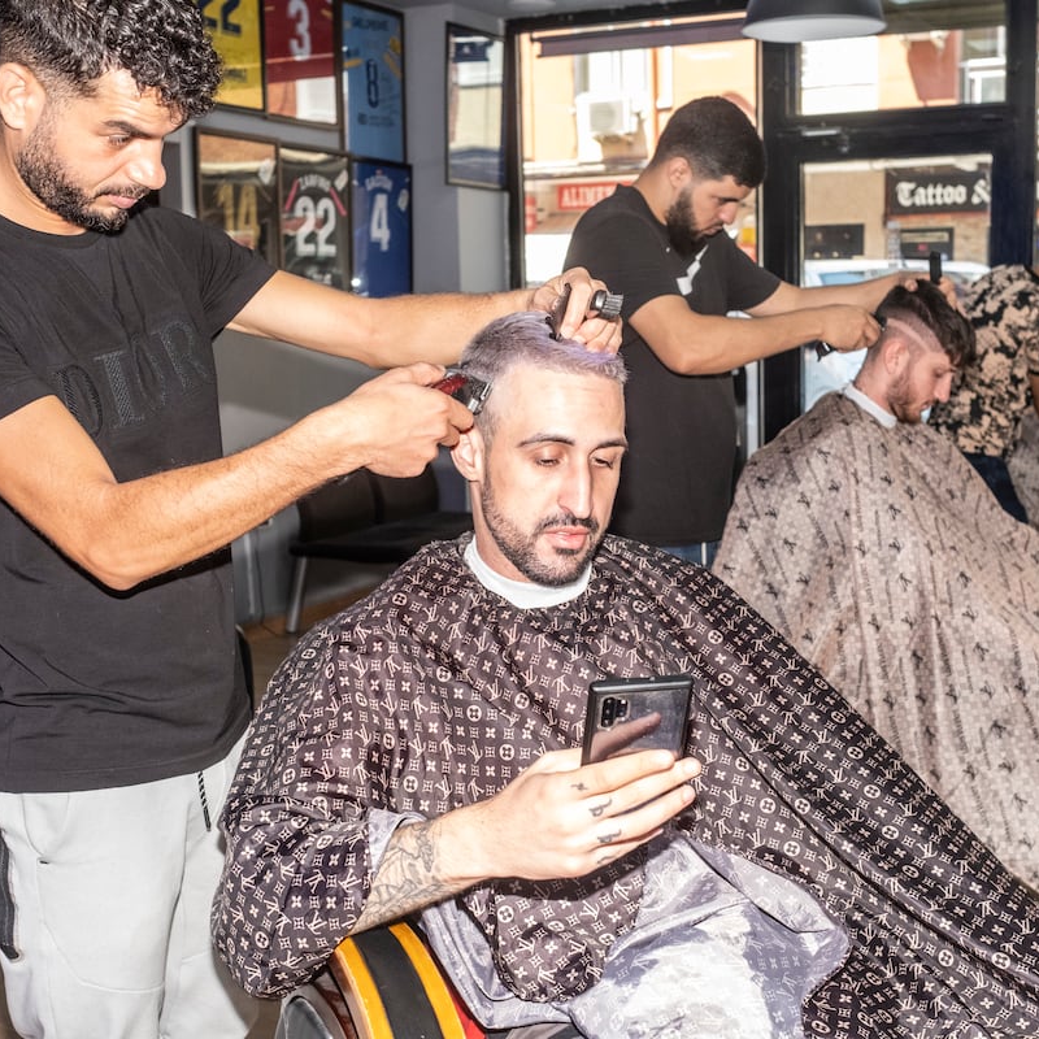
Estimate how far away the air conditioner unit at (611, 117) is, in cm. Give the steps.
Opposite edges: (575, 113), (641, 113)
Physical size: about 30.3 cm
Apparent size = 641 - 575 = 66 px
Focal length: about 1430 px
Distance = focal length * physical size / apparent size = 1430 * 30.3 / 66 = 656.5 cm
